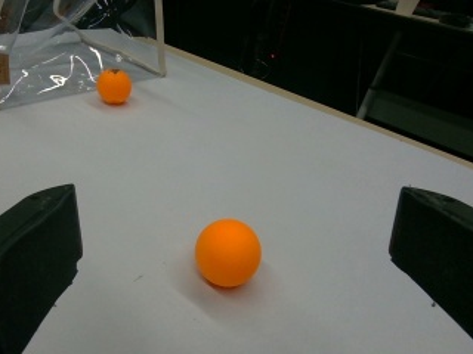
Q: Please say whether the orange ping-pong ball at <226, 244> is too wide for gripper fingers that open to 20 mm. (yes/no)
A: Yes
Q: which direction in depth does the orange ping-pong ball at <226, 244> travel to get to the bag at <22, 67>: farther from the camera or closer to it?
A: Farther
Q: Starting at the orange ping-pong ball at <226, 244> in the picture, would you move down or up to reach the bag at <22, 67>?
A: Up
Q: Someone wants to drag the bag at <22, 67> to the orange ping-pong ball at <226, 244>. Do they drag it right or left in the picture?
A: Right
